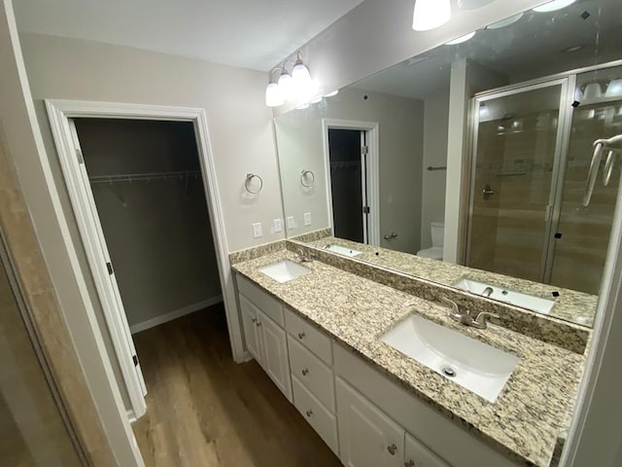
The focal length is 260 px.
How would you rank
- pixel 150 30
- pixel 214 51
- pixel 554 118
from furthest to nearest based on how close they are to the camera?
1. pixel 214 51
2. pixel 150 30
3. pixel 554 118

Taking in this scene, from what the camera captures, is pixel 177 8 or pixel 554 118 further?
pixel 177 8

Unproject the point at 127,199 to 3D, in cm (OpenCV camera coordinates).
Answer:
(-192, -35, 268)

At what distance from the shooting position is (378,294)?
1433 millimetres

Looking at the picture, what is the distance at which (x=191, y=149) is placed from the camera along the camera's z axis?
9.86ft

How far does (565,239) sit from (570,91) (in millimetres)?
522

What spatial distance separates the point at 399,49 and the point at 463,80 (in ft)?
1.11

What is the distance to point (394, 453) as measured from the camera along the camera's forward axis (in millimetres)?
952

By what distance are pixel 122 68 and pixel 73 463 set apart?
188 cm

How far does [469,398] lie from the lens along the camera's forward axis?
0.77 meters

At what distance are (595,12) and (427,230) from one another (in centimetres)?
93

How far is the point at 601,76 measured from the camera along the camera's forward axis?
81cm

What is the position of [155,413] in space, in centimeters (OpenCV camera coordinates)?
(-112, 130, 184)

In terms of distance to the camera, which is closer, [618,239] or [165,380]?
[618,239]

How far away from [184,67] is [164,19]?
42 centimetres

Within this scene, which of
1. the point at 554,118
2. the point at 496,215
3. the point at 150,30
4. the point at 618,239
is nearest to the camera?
the point at 618,239

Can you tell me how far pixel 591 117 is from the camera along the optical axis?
0.84 meters

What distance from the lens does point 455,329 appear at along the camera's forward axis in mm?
1091

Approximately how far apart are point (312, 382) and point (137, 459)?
0.88 m

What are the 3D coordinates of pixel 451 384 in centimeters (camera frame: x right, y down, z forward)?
(45, 49, 82)

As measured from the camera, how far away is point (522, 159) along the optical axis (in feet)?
3.51

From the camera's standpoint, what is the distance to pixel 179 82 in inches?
67.5

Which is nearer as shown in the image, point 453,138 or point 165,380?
point 453,138
